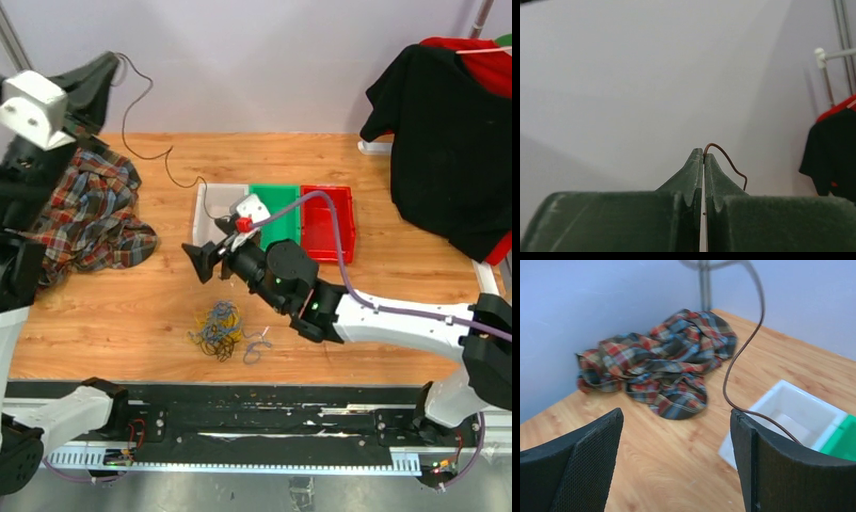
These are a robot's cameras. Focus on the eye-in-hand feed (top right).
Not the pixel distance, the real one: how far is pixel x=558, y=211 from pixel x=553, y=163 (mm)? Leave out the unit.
654
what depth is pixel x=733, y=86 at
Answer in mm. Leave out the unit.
712
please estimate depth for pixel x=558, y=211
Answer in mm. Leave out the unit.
34
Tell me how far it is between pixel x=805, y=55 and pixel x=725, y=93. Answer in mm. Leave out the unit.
340
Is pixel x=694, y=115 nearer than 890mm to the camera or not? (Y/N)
Y
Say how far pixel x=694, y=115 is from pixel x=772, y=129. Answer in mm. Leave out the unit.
292
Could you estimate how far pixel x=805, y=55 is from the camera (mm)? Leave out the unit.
771
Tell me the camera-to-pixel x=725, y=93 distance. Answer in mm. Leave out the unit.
707
